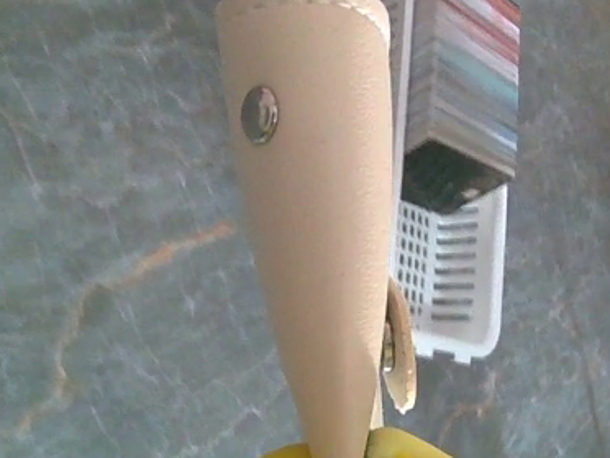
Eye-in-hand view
(1) Figure out the depth difference between the white tray seen at (456,306) and the closer spot at pixel (99,224)
Measure in cm.
Solution: 13
(2) Depth to the spot at pixel (363,274), please. Measure in cm.
Solution: 8
(3) If you measured straight from the card holder seen at (318,215) to the white tray seen at (456,306) with a ruler, what would you get? Measure in cm.
Solution: 33
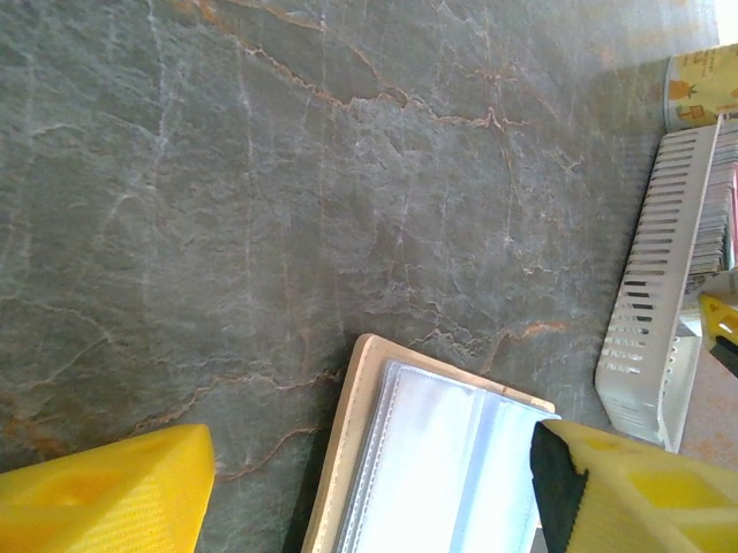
(4) Figure out the depth difference between the card holder seen at (438,472) and the closer spot at pixel (371,472)
Measure in cm.
Solution: 3
(5) Depth to the spot at pixel (288,174), please. Measure in cm.
Solution: 11
(6) If you measured straight from the spot at pixel (371,472) to the spot at pixel (715,484) with a ruler, what would you get? Measure in cm.
Solution: 8
